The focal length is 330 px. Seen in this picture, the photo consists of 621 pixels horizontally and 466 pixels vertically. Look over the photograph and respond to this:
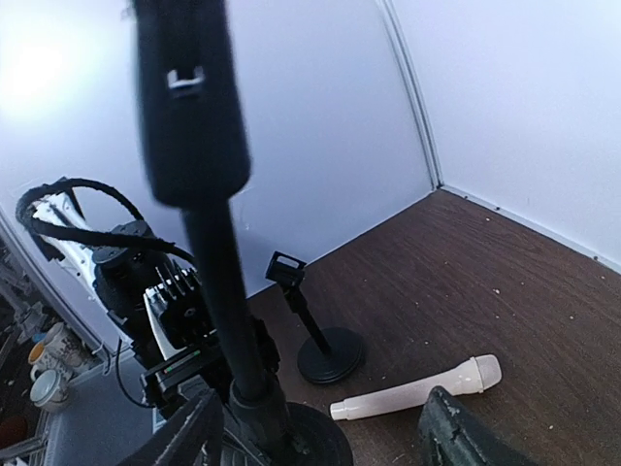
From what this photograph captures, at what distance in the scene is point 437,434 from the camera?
78mm

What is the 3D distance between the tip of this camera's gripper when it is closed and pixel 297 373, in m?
0.458

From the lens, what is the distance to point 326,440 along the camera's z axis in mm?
184

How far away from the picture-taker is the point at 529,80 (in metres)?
0.442

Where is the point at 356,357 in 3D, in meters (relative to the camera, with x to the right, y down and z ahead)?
(0.064, 0.196, 0.483)

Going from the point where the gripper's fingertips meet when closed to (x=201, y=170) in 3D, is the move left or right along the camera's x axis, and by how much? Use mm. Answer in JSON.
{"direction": "left", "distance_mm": 22}

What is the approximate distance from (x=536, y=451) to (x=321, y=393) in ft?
1.045

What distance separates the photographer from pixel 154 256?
224 millimetres

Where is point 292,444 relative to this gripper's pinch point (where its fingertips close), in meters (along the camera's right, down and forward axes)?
(-0.015, 0.070, 0.073)

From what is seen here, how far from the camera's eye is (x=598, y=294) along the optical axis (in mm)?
381

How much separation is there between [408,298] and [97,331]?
745 millimetres

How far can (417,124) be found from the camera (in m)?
0.794

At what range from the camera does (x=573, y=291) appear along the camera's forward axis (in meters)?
0.410

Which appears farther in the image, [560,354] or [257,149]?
[257,149]

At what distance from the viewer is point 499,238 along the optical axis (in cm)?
58.9

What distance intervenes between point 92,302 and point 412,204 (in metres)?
0.842

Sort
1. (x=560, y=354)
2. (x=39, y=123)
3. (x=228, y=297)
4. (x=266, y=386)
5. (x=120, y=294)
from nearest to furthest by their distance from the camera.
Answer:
(x=228, y=297)
(x=266, y=386)
(x=120, y=294)
(x=560, y=354)
(x=39, y=123)

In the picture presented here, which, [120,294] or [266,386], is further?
[120,294]

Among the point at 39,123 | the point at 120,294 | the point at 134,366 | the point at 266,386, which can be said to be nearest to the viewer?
the point at 266,386

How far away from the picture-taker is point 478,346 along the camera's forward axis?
0.424 m

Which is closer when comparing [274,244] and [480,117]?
[480,117]

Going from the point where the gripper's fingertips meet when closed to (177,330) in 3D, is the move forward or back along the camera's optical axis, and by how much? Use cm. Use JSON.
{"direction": "forward", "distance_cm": 7.8}

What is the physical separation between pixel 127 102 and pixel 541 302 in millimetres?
828

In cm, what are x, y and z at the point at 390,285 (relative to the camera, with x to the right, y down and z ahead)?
(14.2, 10.3, 60.4)

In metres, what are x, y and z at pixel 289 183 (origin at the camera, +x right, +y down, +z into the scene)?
(-0.058, -0.108, 0.737)

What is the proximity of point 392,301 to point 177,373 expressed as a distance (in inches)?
17.67

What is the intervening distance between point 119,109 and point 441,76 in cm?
68.9
